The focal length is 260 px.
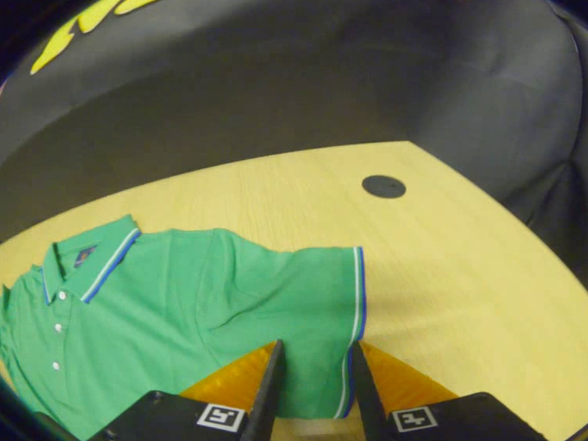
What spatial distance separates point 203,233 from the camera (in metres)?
0.233

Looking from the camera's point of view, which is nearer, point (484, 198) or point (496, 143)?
point (484, 198)

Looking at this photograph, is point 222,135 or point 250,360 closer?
point 250,360

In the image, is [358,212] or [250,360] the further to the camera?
[358,212]

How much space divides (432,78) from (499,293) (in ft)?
1.150

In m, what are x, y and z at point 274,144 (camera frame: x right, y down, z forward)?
(-0.031, -0.130, 0.359)

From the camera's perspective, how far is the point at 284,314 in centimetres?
15.7

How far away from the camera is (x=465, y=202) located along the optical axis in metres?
0.255

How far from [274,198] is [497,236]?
255 millimetres

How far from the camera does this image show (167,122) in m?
0.281

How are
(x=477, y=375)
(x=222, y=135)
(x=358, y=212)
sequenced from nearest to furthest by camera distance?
(x=477, y=375) → (x=358, y=212) → (x=222, y=135)

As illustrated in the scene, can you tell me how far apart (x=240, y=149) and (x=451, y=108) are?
0.347 metres

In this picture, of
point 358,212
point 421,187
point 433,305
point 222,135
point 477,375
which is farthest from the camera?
point 222,135

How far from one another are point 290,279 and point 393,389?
12.0cm

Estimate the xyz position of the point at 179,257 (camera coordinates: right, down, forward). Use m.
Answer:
(-0.105, 0.035, 0.210)

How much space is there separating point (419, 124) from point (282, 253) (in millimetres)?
346

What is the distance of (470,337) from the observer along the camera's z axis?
128 mm

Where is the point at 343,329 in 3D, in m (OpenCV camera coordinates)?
(0.031, 0.079, 0.143)

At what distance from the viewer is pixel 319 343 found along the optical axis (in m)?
0.137

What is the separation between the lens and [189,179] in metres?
0.341

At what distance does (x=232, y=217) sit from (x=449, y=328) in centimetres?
23.1

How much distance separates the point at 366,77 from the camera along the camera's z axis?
11.25 inches

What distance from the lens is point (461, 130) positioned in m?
0.337
